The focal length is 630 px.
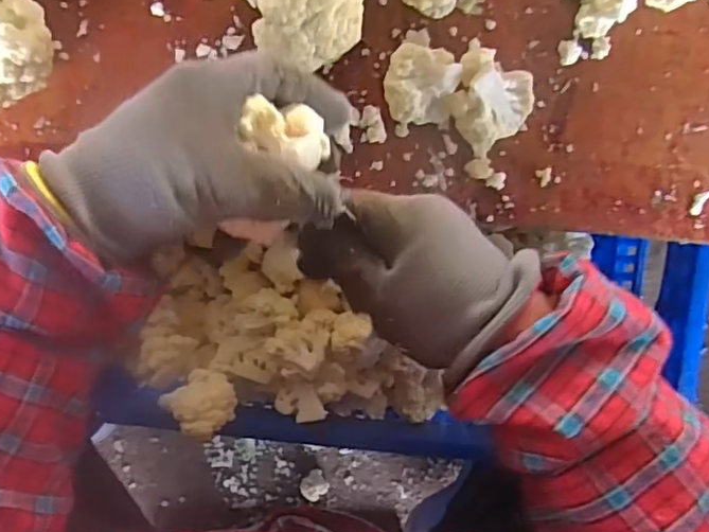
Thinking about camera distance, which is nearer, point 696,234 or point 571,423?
point 571,423

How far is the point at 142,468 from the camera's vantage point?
74.2 cm

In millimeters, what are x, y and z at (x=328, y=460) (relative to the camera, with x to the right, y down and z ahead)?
(-34, 244, 783)

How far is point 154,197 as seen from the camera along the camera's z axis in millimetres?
244

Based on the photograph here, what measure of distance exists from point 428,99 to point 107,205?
0.22 metres

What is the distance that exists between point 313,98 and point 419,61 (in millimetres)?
110

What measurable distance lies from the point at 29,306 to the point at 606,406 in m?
0.23

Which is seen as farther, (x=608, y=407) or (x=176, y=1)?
(x=176, y=1)

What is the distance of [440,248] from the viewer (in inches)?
10.91

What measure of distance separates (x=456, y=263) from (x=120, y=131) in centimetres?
15.0

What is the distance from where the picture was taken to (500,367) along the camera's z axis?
0.881 feet

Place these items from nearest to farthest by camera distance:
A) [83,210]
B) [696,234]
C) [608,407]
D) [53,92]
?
[83,210]
[608,407]
[53,92]
[696,234]

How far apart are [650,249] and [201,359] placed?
1.356 feet

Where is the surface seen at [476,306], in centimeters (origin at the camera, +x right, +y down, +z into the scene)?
(5.1, 1.8, 27.2)

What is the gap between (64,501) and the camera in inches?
10.77

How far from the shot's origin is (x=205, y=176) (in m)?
0.25

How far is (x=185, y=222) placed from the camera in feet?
0.82

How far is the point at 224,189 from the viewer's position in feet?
0.82

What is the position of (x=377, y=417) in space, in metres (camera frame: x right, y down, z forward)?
(0.019, 0.128, 0.532)

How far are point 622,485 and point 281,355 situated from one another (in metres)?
0.26

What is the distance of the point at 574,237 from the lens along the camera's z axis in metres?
0.60

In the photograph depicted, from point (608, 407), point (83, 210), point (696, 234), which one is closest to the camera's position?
point (83, 210)

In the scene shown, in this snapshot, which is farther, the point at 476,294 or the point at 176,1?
the point at 176,1
